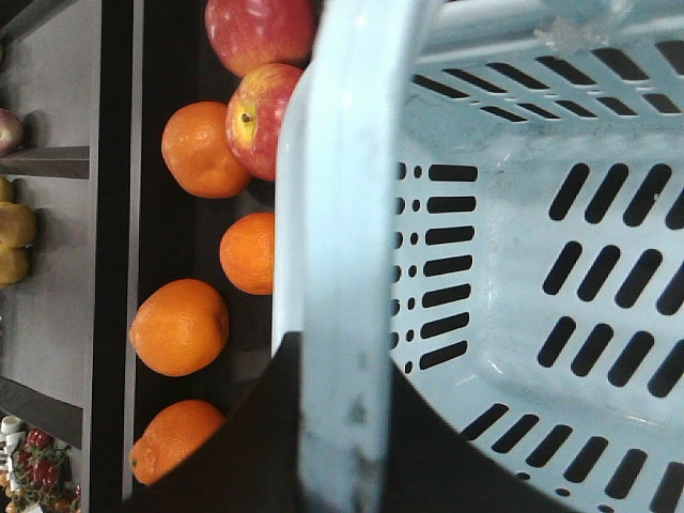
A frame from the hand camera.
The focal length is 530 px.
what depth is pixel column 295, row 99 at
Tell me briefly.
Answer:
About 7.8 inches from the camera.
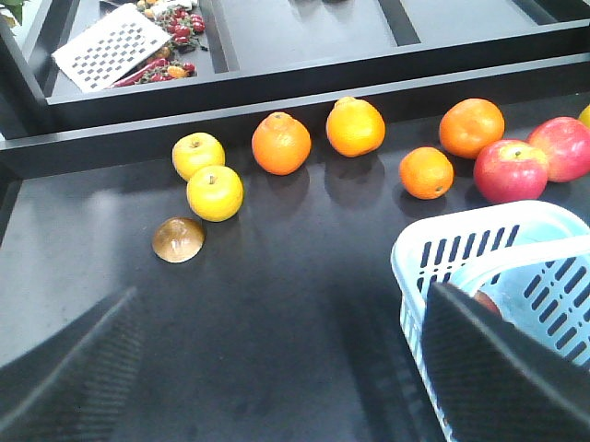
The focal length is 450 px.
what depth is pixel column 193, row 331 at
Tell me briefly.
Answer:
About 22.1 inches from the camera.
